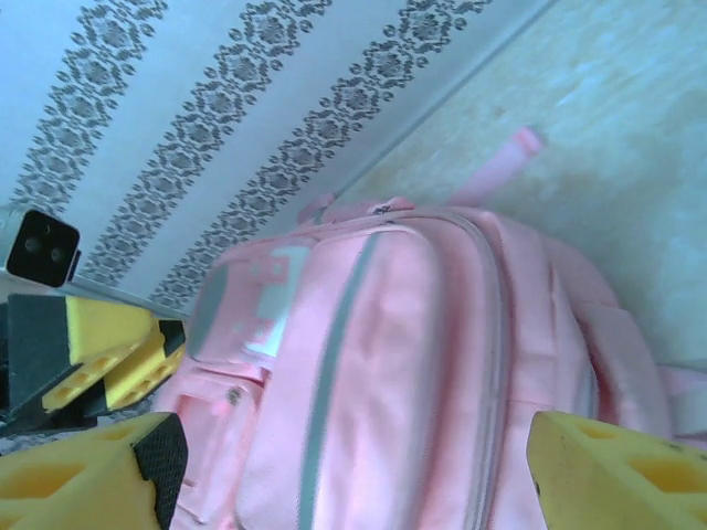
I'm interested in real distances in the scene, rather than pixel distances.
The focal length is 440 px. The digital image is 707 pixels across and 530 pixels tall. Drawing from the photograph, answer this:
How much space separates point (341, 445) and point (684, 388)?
195mm

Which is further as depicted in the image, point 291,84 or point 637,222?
point 291,84

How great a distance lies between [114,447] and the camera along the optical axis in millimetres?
73

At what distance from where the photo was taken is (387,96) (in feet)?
1.847

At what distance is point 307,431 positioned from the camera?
274mm

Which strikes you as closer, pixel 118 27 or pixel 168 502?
pixel 168 502

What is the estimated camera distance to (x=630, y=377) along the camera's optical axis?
0.751 ft

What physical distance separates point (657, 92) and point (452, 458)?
30.8 cm

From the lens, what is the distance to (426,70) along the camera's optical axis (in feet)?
1.759

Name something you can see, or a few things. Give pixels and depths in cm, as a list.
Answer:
- patterned wall (221, 133): 59.9 cm

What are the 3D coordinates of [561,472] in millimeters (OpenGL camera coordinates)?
(39, -38, -80)

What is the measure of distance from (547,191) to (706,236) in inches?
4.89

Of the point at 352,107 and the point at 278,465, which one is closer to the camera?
the point at 278,465

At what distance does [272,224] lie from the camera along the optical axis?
741 millimetres

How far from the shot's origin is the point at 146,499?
0.078 meters

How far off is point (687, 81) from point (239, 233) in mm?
630

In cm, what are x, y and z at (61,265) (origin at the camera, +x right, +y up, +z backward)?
(-18.6, 0.3, -27.4)

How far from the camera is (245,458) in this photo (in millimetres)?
318
